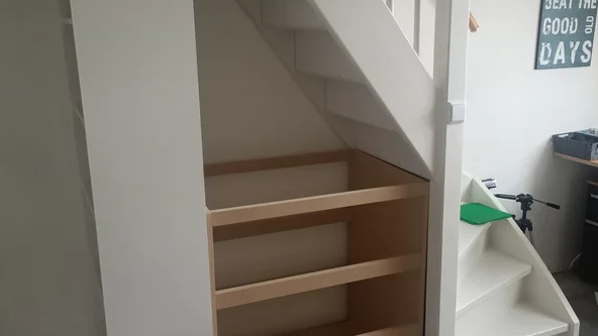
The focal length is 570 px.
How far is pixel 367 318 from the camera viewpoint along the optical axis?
2.45 meters

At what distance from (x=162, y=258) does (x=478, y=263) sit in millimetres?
1526

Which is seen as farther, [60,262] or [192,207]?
[60,262]

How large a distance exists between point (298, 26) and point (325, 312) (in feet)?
4.35

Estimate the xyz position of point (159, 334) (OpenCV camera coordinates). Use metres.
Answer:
(-0.40, 0.48, 1.64)

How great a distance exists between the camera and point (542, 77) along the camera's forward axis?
9.51 ft

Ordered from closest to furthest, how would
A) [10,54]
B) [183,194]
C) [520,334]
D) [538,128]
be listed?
1. [183,194]
2. [10,54]
3. [520,334]
4. [538,128]

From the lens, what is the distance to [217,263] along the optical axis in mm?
2302

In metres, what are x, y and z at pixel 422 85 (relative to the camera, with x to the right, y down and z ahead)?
(0.39, -0.26, 1.80)

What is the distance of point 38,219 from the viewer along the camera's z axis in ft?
6.72

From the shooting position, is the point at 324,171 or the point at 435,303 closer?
the point at 435,303

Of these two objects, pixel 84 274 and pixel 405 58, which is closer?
pixel 405 58

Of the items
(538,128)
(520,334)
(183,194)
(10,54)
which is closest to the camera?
(183,194)

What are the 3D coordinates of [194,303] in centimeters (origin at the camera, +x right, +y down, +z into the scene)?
(-30, 39, 166)

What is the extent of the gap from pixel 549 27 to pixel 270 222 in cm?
173

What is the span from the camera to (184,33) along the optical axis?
4.87 feet

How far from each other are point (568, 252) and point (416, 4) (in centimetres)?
217

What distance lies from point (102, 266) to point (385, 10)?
1.07m

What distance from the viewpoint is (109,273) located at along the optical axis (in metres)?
1.55

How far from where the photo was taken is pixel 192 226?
1.61m

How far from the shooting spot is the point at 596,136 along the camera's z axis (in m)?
2.97

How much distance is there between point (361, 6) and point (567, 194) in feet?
7.02

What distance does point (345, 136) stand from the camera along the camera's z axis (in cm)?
242
